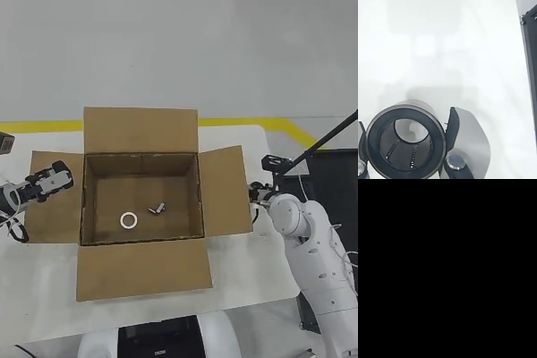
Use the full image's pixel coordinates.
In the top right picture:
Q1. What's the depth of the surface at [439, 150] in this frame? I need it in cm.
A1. 10.4 cm

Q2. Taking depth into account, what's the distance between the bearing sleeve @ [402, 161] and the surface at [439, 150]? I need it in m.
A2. 0.032 m

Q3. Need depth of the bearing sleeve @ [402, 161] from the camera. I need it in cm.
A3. 11.6 cm

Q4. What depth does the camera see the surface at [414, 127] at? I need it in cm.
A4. 18.3 cm

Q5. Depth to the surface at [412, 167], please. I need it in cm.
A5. 11.1 cm

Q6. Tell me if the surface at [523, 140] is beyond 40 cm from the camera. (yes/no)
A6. No

